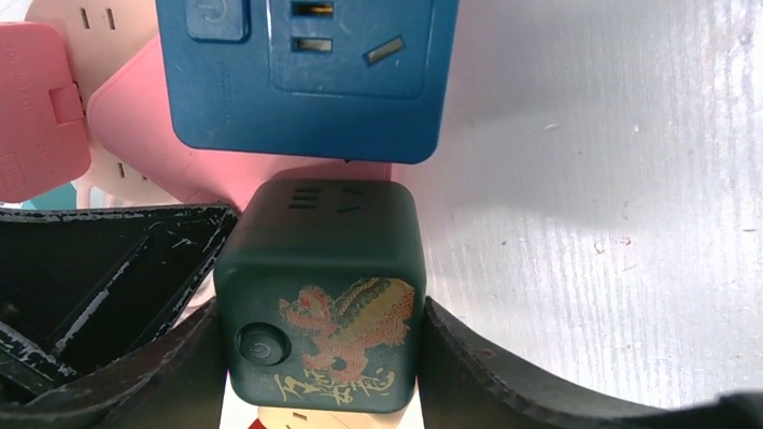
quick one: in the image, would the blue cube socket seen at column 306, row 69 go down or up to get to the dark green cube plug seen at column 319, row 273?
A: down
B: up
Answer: A
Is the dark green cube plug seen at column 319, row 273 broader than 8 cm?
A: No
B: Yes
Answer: A
